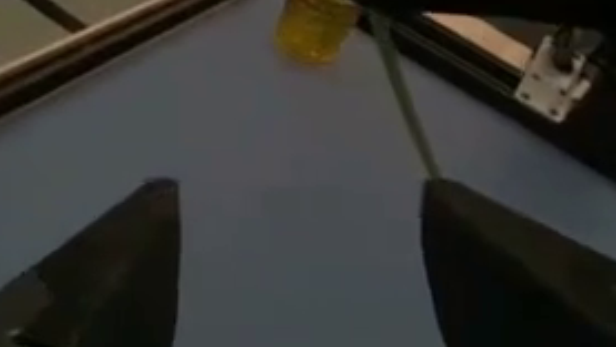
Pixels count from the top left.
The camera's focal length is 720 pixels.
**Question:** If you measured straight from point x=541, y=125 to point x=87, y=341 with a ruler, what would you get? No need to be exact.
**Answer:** 71 cm

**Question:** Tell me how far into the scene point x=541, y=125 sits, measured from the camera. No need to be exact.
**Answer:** 73 cm

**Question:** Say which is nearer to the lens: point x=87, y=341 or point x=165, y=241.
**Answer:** Point x=87, y=341

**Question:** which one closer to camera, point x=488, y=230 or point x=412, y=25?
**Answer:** Point x=488, y=230

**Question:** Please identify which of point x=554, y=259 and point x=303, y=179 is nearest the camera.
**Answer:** Point x=554, y=259

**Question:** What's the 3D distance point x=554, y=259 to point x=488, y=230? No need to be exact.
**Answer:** 1 cm

